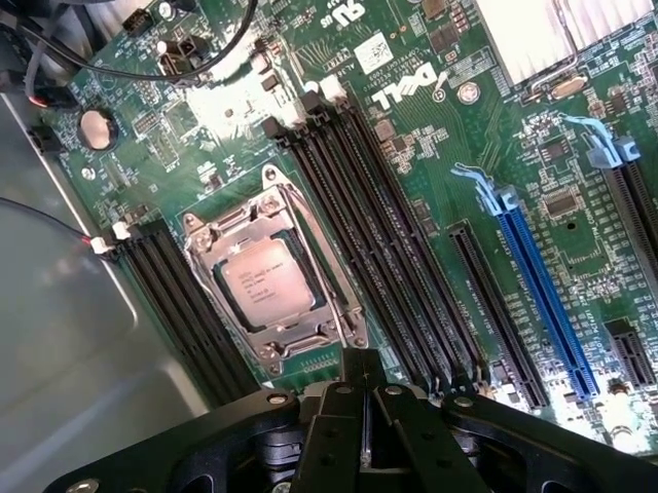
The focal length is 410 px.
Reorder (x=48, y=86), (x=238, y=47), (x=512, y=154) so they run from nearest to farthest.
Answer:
(x=512, y=154) → (x=238, y=47) → (x=48, y=86)

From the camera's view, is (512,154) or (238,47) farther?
(238,47)

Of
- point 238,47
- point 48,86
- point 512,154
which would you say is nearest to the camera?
point 512,154

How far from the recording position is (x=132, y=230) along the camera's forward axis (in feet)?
0.68

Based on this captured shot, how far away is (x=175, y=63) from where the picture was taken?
0.18 metres

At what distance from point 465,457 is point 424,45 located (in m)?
0.15

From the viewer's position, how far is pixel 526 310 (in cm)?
17.8

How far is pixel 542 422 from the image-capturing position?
9.2cm

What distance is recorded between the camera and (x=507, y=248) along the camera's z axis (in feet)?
0.57

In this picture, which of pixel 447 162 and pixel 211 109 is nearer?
pixel 447 162

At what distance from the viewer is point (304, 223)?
0.20 meters

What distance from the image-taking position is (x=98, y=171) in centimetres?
23.0

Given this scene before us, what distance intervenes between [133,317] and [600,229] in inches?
9.70

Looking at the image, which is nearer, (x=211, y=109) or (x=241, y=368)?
(x=211, y=109)

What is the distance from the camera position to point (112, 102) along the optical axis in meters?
0.21

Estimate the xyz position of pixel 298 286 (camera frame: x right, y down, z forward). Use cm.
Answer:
(-1.5, 1.7, 20.1)

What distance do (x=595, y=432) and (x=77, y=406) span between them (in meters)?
0.25

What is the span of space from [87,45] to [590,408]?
1.054ft

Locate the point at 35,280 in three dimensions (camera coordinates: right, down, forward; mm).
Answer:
(-149, 15, 204)

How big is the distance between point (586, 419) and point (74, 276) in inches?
10.62

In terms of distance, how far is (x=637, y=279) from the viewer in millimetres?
161

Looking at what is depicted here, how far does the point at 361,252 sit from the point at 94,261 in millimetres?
159

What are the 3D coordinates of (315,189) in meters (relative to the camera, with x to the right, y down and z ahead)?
(-0.006, -0.028, 0.186)
